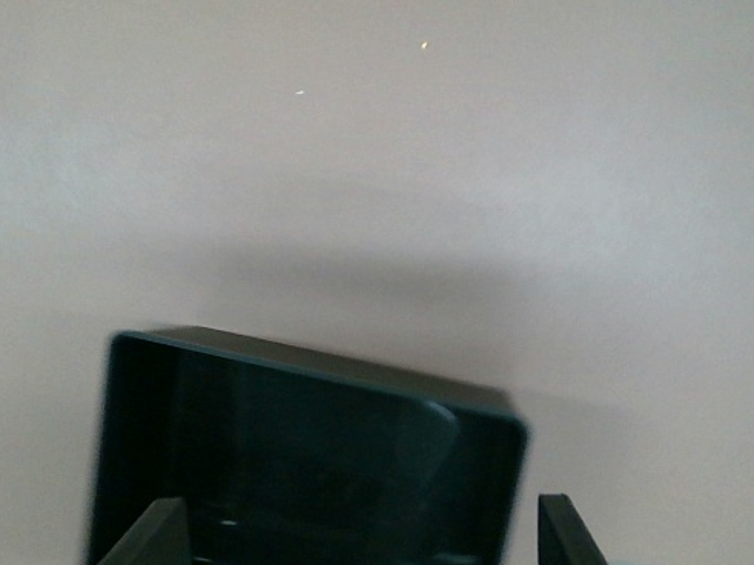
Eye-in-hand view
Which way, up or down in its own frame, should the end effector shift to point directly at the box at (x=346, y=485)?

The gripper should go down.

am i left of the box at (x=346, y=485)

No

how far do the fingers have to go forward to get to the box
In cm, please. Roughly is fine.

It's 34 cm.

